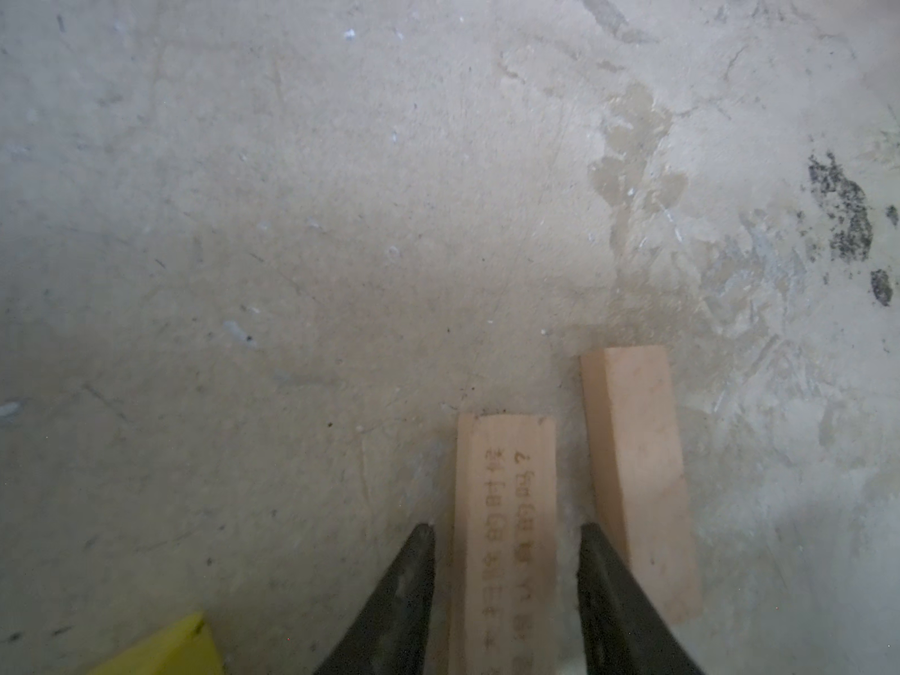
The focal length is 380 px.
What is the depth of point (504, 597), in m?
0.091
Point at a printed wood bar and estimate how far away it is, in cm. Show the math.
Pixel: (507, 467)
Opposite edges: (453, 543), (557, 545)
Size in pixels = √((557 − 453)² + (545 − 543)²) = 104 px
Actual size ≈ 2.7 cm
Depth = focal length × actual size ÷ size in pixels = 380 × 2.7 ÷ 104 = 9.9 cm
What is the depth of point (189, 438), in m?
0.088
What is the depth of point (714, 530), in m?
0.136
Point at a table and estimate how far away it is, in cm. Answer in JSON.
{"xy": [262, 234], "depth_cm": 10.0}
